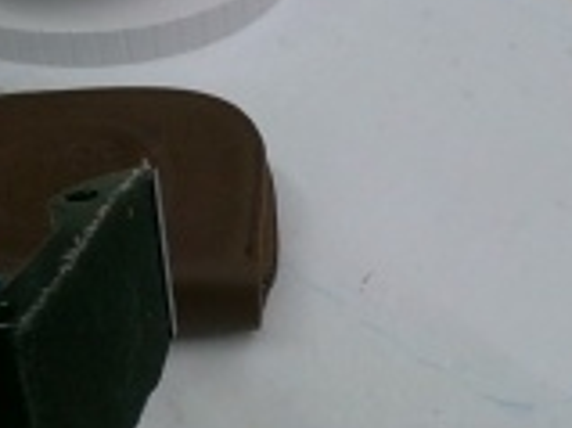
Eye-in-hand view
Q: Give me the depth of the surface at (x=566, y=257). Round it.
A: roughly 24 centimeters
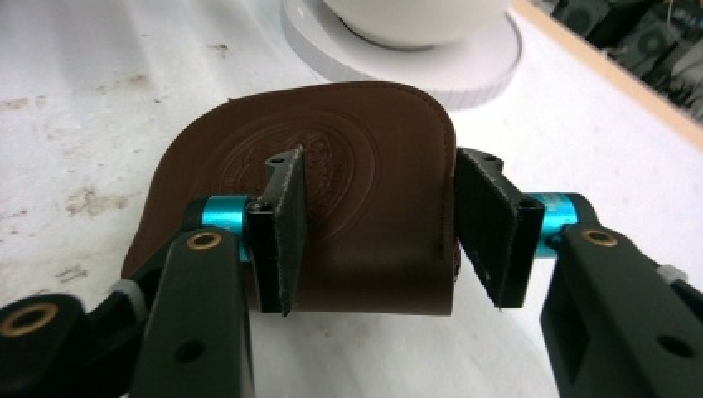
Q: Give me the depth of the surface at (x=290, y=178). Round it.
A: roughly 9 centimeters
